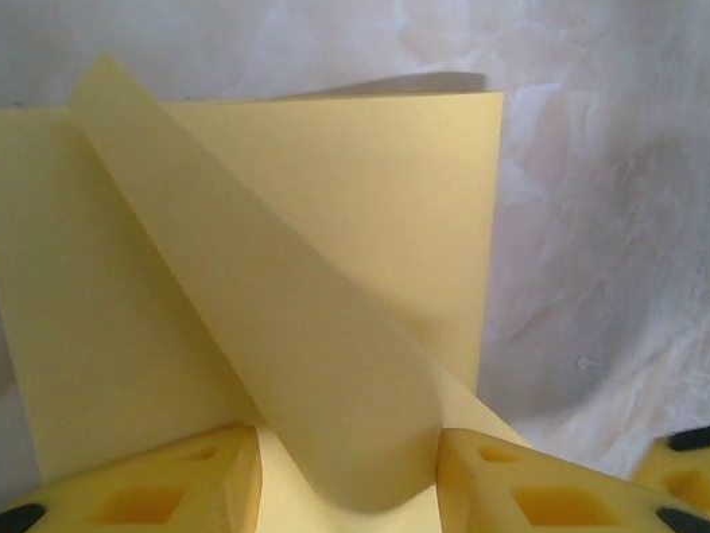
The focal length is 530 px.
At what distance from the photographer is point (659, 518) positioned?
0.064 metres

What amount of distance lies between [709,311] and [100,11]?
33.2cm

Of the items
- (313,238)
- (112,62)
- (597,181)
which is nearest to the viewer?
(112,62)

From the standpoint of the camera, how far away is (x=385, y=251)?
10.3 cm

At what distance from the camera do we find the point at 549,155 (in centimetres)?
14.1

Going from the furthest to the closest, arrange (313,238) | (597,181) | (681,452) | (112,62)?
(597,181)
(681,452)
(313,238)
(112,62)

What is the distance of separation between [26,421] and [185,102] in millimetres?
47

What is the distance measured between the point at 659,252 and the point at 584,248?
73mm

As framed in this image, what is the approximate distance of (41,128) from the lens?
0.061m

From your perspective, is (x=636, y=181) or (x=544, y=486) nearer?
(x=544, y=486)

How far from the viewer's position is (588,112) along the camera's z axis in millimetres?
150

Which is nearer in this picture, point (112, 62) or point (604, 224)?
point (112, 62)

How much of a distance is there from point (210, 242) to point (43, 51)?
0.100ft

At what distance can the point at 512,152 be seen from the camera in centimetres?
12.9

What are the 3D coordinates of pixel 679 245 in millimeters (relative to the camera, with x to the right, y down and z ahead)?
(143, -9, 234)

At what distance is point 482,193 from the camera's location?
12.1 cm

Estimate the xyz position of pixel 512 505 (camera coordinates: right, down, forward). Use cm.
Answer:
(2.0, 3.0, 6.7)

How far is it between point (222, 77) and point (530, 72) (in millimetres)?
81

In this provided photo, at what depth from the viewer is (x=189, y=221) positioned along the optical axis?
0.236 ft

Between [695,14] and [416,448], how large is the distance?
0.189 m

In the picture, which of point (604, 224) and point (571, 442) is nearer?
point (604, 224)

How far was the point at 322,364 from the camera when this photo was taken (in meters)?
0.085

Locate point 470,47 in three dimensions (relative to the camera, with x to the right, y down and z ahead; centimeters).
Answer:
(2.4, -4.5, 11.0)
